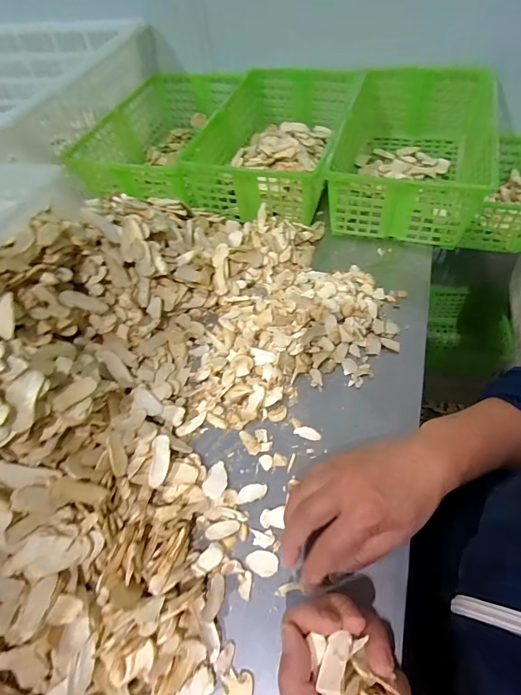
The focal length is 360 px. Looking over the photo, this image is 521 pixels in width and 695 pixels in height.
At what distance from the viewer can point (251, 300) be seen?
1.687ft

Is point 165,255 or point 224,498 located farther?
point 165,255

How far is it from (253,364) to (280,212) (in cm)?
27.5

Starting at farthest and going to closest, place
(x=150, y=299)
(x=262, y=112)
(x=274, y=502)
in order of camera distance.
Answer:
(x=262, y=112)
(x=150, y=299)
(x=274, y=502)

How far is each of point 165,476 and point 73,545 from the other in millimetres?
93

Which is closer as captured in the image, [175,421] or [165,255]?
[175,421]

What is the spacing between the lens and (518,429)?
28.9 centimetres

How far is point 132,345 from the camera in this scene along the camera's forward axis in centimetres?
43.7

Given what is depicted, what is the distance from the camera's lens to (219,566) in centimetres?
32.3

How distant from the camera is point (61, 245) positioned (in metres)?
0.389

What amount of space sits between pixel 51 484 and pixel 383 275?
46.0cm

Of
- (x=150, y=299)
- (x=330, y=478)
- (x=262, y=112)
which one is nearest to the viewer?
(x=330, y=478)

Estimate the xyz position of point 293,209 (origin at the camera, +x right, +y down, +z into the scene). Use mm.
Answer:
(52, -212, 571)

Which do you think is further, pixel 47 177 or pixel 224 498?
pixel 47 177

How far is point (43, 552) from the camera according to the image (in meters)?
0.295

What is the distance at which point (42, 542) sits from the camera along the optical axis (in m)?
0.297

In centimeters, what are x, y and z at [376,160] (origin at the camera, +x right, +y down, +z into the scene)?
(21.3, -34.0, 67.4)

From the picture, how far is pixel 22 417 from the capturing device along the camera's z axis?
0.304 metres

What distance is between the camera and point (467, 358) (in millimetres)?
956

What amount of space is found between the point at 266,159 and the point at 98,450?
1.658 ft

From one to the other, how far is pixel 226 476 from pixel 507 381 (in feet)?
0.941

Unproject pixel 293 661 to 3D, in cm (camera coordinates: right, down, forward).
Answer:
(2.2, 20.4, 22.6)

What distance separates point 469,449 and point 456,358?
772 mm
